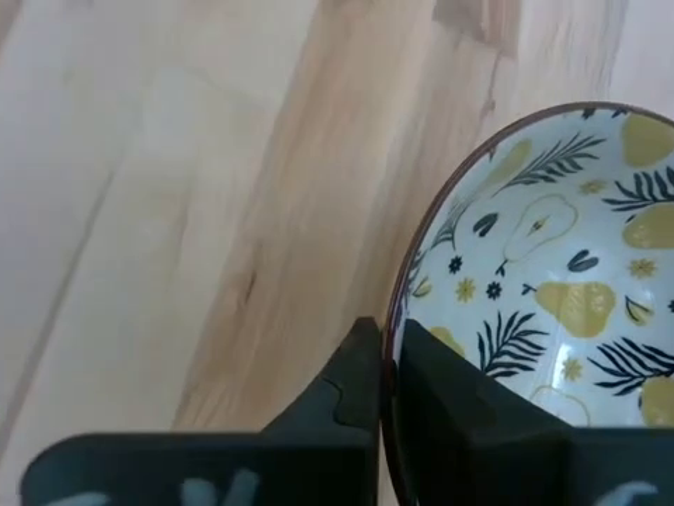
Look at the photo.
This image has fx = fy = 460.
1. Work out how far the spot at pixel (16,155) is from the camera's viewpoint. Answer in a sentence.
The range from the camera to the spot at pixel (16,155) is 14.2 cm.
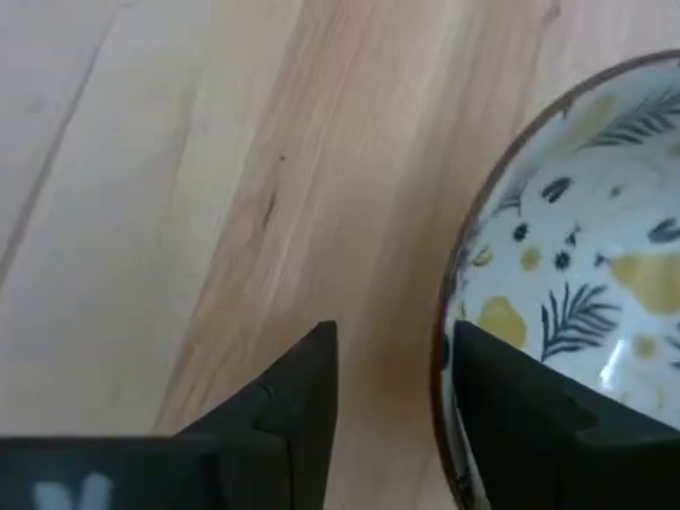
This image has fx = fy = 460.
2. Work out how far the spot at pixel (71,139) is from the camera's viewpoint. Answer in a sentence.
The range from the camera to the spot at pixel (71,139) is 11.4 cm.
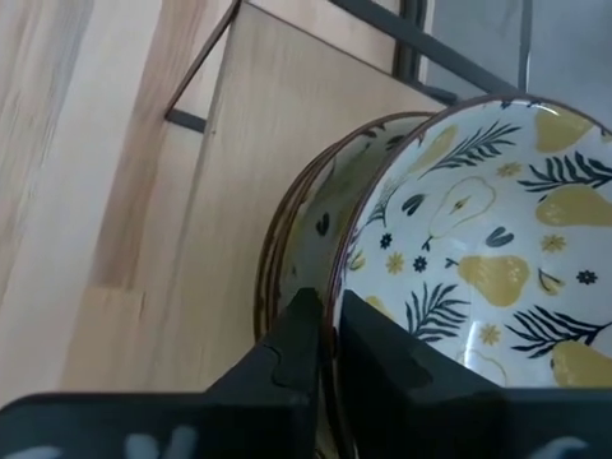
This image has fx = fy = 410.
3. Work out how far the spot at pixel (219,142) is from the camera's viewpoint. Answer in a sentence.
The range from the camera to the spot at pixel (219,142) is 17.2 cm.
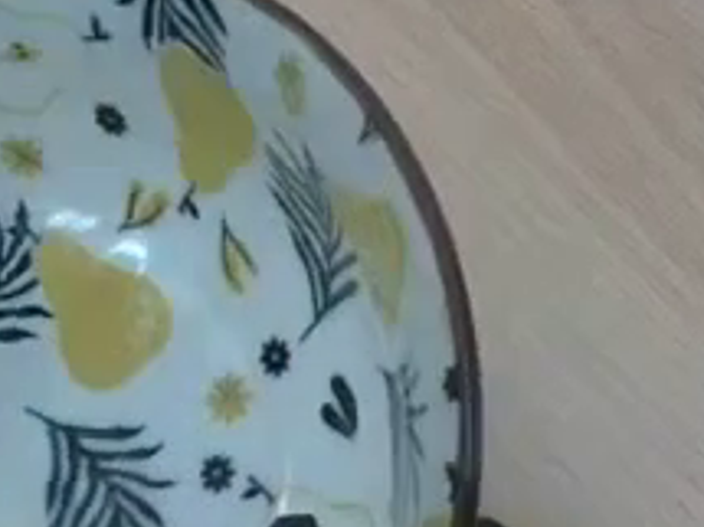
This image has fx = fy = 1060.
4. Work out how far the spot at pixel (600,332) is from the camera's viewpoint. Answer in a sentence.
The range from the camera to the spot at pixel (600,332) is 16.2 cm.
